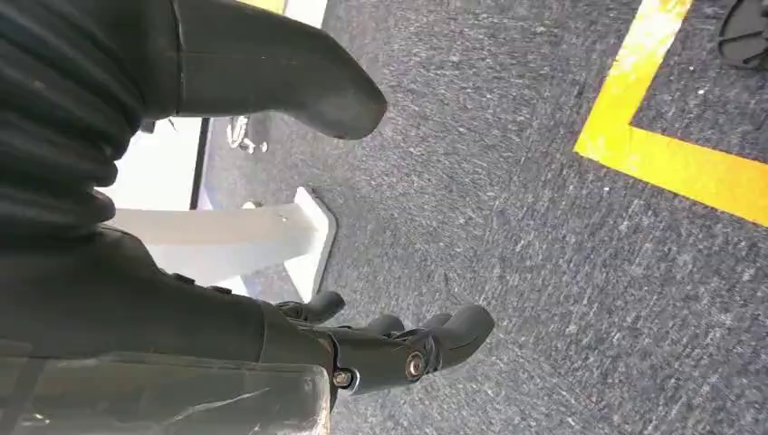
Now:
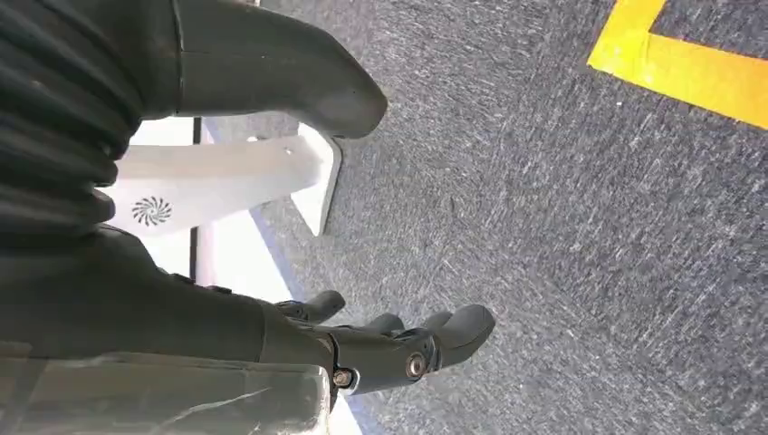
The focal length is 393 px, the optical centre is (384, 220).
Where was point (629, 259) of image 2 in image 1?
[627, 344]
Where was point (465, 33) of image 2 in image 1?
[458, 117]
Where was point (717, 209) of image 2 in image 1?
[711, 296]
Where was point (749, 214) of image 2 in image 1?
[743, 303]
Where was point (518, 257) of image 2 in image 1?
[513, 337]
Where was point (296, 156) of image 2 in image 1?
[291, 223]
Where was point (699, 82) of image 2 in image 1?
[680, 173]
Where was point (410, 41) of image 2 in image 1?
[406, 121]
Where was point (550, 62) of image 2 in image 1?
[539, 147]
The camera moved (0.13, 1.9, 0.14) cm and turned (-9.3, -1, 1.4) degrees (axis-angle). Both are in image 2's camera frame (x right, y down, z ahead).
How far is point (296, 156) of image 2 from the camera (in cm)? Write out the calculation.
Same point in image 1: (291, 223)
Lens distortion: small
Corrected for the turn = (291, 223) rotated by (9.3, 1, -1.4) degrees = (297, 161)
Shift in y = 161 − 156 = 5 px, too small to triangulate
Estimated depth ≈ 120.7 cm
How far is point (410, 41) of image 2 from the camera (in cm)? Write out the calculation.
Same point in image 1: (406, 121)
Lens distortion: small
Corrected for the turn = (406, 121) rotated by (9.3, 1, -1.4) degrees = (411, 49)
Shift in y = 49 − 41 = 8 px, too small to triangulate
Estimated depth ≈ 86.3 cm
